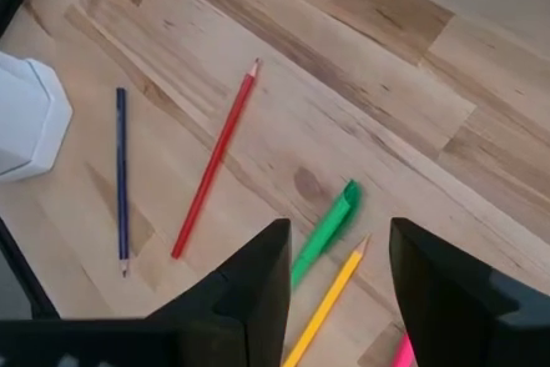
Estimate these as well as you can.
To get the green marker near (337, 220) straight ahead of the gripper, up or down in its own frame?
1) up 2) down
2
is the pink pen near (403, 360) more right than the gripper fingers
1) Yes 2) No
1
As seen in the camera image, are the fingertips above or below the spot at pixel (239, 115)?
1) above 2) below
2
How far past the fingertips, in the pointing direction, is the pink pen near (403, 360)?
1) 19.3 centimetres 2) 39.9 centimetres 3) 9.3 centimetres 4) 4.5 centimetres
3
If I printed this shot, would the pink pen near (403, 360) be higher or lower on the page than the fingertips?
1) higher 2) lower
2
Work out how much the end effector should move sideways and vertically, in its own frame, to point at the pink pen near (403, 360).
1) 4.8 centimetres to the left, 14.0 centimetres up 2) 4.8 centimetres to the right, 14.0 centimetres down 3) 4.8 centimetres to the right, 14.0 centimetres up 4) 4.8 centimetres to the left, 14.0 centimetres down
2
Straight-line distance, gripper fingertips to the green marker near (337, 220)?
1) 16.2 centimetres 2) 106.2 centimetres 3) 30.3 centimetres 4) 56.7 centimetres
1
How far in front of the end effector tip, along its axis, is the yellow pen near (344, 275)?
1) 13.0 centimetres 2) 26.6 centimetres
1
